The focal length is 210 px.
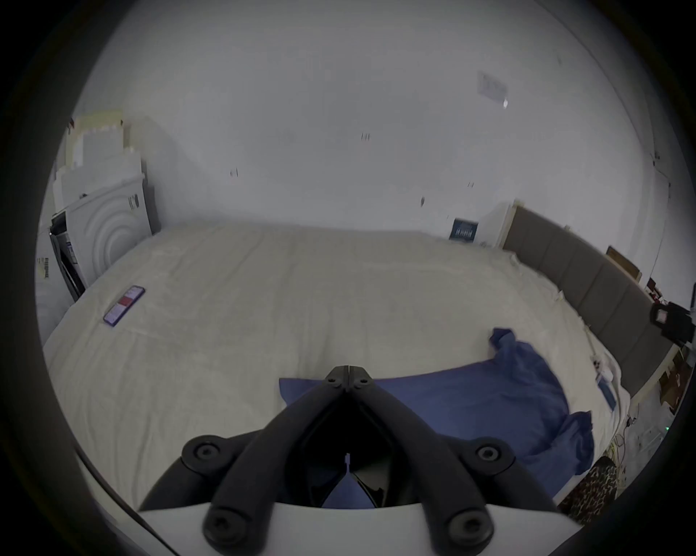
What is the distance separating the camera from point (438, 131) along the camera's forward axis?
0.78m

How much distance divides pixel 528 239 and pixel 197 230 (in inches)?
66.75

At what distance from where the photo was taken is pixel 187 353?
0.30 meters

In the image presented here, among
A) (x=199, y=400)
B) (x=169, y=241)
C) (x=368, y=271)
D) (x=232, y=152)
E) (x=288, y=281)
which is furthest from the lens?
(x=232, y=152)

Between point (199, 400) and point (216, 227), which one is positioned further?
point (216, 227)

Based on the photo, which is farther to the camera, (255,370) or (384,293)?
(384,293)

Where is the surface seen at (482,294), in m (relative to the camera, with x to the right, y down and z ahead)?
(0.440, 0.052, 0.582)

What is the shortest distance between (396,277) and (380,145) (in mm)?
658

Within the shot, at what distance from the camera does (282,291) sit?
0.50m

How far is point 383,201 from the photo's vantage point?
98.3 centimetres

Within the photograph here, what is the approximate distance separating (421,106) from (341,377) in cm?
112.7

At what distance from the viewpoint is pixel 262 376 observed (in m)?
0.31

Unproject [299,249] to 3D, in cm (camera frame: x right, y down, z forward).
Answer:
(-17.8, -10.6, 72.6)

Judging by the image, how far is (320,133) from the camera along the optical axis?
78.8 centimetres

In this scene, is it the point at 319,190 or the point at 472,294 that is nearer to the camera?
the point at 472,294

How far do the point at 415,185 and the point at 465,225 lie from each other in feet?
1.34

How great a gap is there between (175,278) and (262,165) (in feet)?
2.21

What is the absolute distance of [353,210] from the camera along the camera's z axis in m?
1.00

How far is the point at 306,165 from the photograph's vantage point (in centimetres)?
86.9

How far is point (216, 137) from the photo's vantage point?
28.75 inches

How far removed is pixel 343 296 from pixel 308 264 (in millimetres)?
186

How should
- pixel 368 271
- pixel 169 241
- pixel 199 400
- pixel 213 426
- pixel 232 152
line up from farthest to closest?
pixel 232 152 > pixel 169 241 > pixel 368 271 > pixel 199 400 > pixel 213 426

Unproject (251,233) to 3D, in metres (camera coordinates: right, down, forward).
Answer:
(-0.426, -0.199, 0.823)
